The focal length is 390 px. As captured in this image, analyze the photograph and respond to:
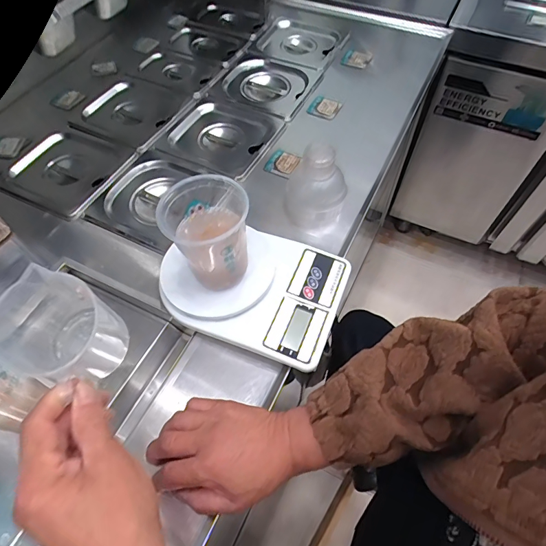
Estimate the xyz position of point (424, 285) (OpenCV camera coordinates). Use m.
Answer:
(0.577, 0.046, 1.474)

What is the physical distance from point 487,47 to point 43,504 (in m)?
1.060

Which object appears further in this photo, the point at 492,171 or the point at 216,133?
the point at 492,171

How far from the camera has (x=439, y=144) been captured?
1089 millimetres

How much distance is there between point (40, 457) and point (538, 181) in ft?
4.017

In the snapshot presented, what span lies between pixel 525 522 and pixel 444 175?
1.113 meters

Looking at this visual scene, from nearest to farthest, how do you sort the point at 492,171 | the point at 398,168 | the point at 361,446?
the point at 361,446 < the point at 492,171 < the point at 398,168

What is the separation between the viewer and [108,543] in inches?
8.70

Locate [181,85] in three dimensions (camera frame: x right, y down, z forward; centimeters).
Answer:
(-17.7, -36.5, 75.3)

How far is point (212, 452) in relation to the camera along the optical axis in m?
0.339

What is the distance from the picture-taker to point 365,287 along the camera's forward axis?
1504 mm

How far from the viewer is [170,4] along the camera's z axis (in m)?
1.002

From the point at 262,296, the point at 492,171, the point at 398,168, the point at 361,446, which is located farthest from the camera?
the point at 398,168

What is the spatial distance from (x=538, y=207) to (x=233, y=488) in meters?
1.152

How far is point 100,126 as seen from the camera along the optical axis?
0.678 meters

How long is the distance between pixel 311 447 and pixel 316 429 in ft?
0.076

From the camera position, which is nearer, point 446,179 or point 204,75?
point 204,75

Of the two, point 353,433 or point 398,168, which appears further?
point 398,168

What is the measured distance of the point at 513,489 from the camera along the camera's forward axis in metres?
0.207

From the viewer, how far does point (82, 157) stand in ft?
2.076

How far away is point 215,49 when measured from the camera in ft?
2.749

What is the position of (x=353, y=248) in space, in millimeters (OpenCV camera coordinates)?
(318, -97, 1538)

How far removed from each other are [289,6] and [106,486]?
1075 mm
